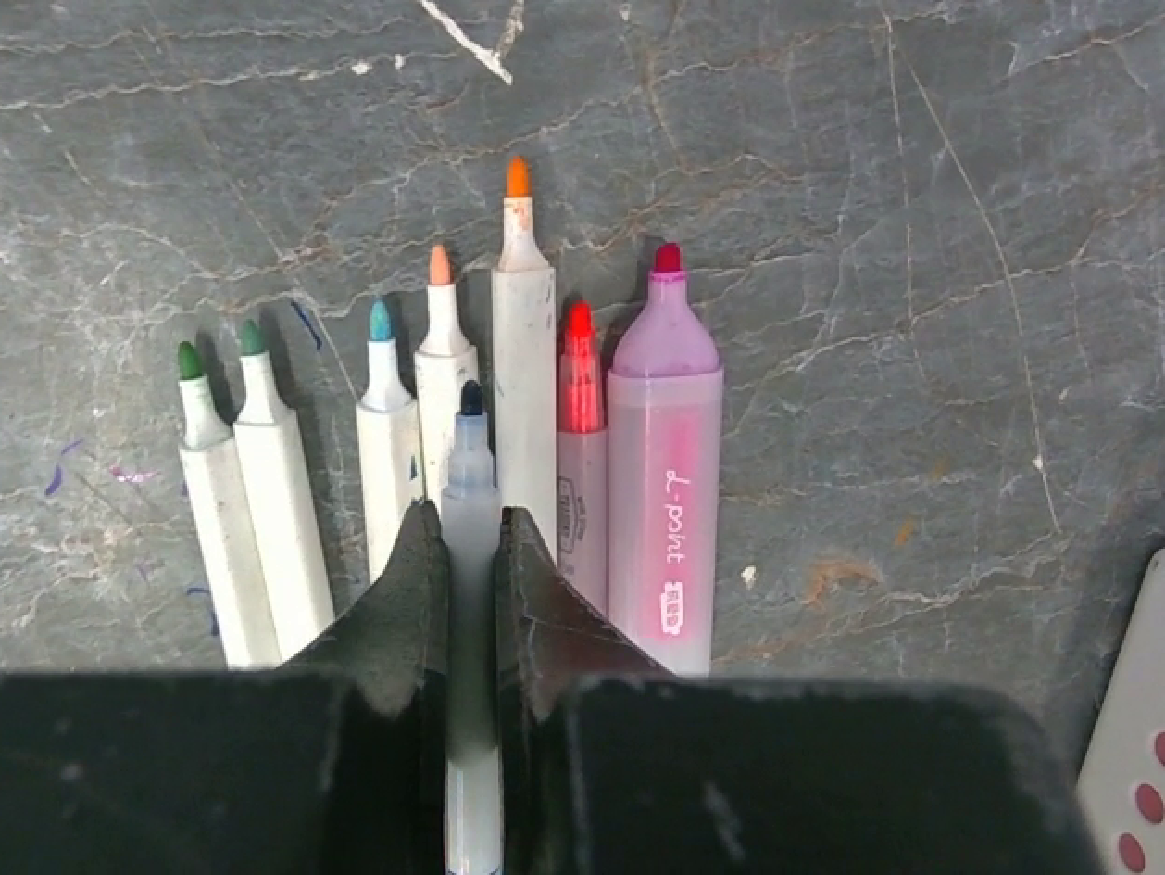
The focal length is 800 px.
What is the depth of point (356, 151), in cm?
15.3
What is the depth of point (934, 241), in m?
0.168
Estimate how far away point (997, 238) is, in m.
0.169
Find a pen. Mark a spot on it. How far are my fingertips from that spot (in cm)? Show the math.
Where the fingertips would meet: at (478, 523), depth ≈ 15.0 cm
Pen: at (384, 410), depth ≈ 16.2 cm
Forward = object depth − fingertip depth = 16.2 − 15.0 = 1.2 cm
Right of the fingertips ≈ -1.9 cm
Down from the fingertips ≈ -2.1 cm
Distance = √(forward² + right² + down²) = √(1.2² + (-1.9)² + (-2.1)²) = 3.1 cm
